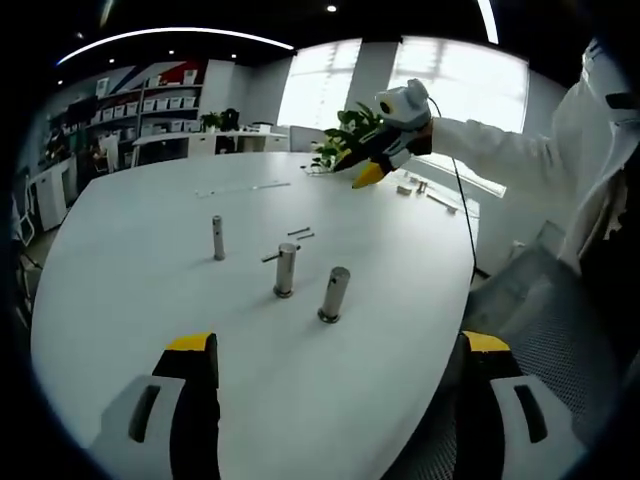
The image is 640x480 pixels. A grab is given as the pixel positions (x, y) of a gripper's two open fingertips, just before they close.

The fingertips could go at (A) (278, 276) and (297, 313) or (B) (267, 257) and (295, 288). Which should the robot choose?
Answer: B

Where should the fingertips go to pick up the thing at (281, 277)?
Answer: [[266, 266], [301, 274]]

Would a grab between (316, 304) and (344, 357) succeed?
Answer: No

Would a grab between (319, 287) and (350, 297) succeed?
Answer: Yes

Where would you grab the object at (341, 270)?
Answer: [[315, 288], [353, 300]]

